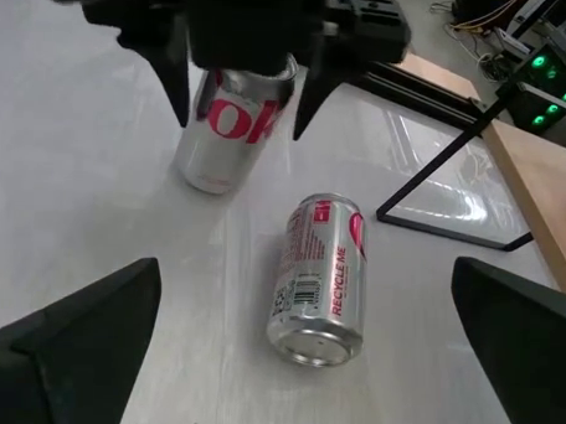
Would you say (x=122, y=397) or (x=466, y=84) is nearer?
(x=122, y=397)

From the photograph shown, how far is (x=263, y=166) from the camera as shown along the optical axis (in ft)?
1.30

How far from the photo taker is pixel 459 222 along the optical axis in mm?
491

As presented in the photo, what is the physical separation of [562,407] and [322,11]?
163 mm

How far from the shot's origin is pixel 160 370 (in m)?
0.25

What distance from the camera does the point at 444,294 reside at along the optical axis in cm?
40.4

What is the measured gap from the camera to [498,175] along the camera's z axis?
611 mm

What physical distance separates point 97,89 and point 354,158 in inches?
11.03

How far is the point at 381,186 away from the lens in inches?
18.26

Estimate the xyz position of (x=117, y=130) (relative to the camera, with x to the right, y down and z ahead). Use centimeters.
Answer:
(-14.4, -7.0, 34.3)

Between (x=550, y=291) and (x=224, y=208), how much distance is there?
0.930 feet

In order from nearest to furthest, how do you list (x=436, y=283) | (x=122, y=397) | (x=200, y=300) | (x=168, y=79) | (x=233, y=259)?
(x=122, y=397) < (x=168, y=79) < (x=200, y=300) < (x=233, y=259) < (x=436, y=283)

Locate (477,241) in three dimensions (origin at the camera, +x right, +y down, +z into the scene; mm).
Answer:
(228, 34, 478)

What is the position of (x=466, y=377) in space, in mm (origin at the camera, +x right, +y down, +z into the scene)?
(160, 145, 354)

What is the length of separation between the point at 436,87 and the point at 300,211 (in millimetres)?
449

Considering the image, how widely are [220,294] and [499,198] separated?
17.78 inches

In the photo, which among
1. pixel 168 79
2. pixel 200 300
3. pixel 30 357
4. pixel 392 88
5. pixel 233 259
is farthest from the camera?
pixel 392 88

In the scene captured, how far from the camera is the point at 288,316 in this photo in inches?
10.06

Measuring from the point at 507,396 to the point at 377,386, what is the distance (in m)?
0.24

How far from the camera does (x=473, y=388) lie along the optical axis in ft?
1.15

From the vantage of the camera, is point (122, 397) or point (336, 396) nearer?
point (122, 397)

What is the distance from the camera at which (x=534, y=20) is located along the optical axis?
363.0 cm

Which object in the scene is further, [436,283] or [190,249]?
[436,283]
